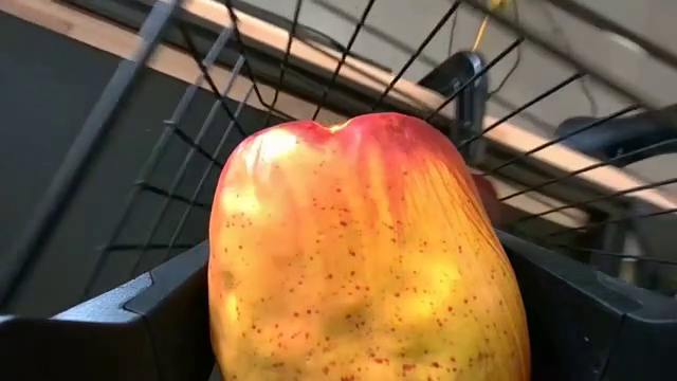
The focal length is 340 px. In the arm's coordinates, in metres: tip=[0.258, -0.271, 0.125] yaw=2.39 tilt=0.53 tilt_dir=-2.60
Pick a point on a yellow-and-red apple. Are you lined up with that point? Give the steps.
Yellow-and-red apple: pixel (360, 254)
Where the gripper would land: (370, 250)
Gap right in the image ≈ -0.013 m
Gap up in the image ≈ 0.000 m
Image right, in the arm's axes = (cos(yaw), sin(yaw)) = (cos(2.39), sin(2.39)) = (-0.731, 0.683)
Image up, in the arm's axes = (-sin(yaw), cos(yaw)) = (-0.683, -0.731)
Move = gap right × image right + gap up × image up = -0.013 × (-0.731, 0.683) + 0.000 × (-0.683, -0.731) = (0.010, -0.009) m
New position = tip + move = (0.258, -0.271) + (0.010, -0.009) = (0.268, -0.280) m
Distance to move = √(0.010² + (-0.009)²) = 0.013 m
Lined up (within 0.02 m)? 0.013 < 0.02, so yes
